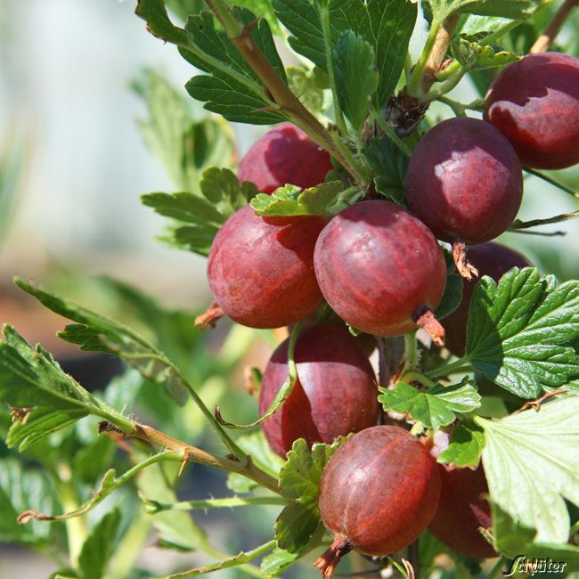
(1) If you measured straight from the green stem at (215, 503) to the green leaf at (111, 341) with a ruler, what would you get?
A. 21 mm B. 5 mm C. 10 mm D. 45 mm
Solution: D
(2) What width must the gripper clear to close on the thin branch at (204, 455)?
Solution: 2 mm
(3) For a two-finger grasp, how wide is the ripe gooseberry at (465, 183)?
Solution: 20 mm
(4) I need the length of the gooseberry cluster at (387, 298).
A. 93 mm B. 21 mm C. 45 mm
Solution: A
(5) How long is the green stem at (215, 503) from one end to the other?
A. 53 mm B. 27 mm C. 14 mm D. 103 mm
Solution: B
